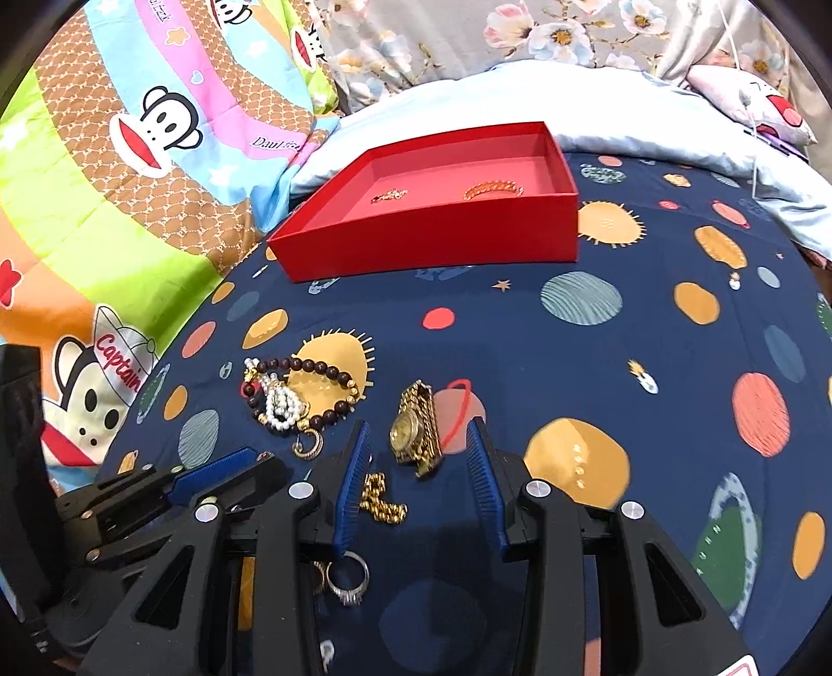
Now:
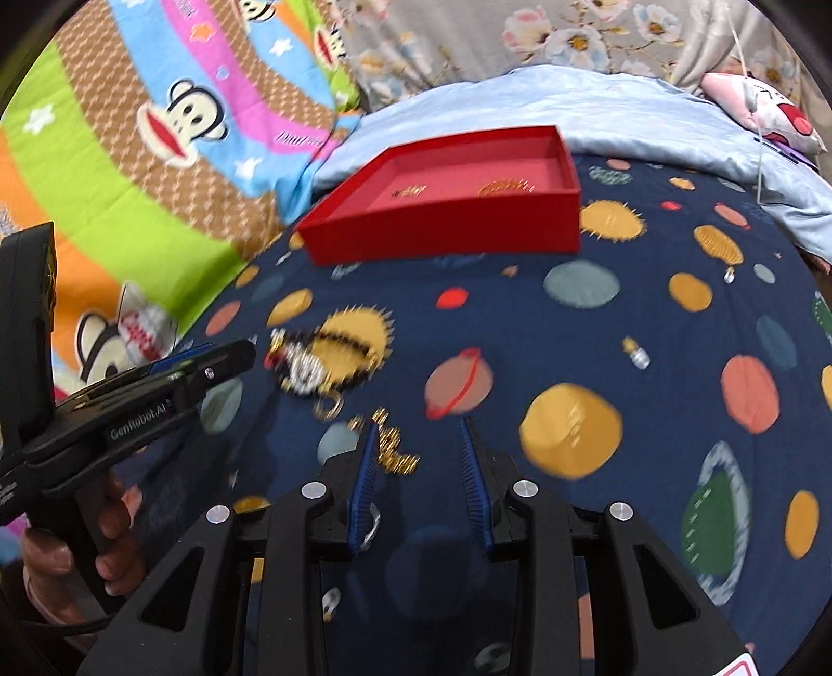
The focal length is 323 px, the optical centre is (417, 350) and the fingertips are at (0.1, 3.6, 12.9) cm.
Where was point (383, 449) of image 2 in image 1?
[369, 497]
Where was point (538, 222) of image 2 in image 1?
[532, 228]
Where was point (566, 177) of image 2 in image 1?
[558, 176]
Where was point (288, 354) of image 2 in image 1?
[264, 383]
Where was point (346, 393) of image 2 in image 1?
[326, 430]
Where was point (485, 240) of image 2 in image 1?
[474, 249]
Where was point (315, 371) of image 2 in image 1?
[293, 405]
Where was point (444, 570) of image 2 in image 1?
[440, 624]
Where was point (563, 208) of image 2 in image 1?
[560, 213]
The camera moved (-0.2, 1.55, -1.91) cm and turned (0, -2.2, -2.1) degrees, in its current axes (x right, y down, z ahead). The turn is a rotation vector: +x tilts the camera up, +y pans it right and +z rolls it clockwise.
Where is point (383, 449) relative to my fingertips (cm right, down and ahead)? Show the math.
In image 1: (369, 497)
Lens distortion: too large to triangulate
Depth ≈ 15.6 cm
Right of the camera ≈ -1.7 cm
Down from the camera ≈ 5.0 cm
From the fingertips = (right, down, depth) - fingertips = (-1.7, 5.0, 15.6) - (0.1, 3.6, 12.9) = (-1.8, 1.4, 2.7) cm
Is that point where the fingertips would close? no
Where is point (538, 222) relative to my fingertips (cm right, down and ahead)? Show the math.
In image 1: (532, 228)
Lens distortion: too large to triangulate
Depth ≈ 19.8 cm
Right of the camera ≈ 8.3 cm
Down from the camera ≈ -8.8 cm
From the fingertips = (right, down, depth) - fingertips = (8.3, -8.8, 19.8) - (0.1, 3.6, 12.9) = (8.2, -12.4, 6.9) cm
Is that point where the fingertips would close? no
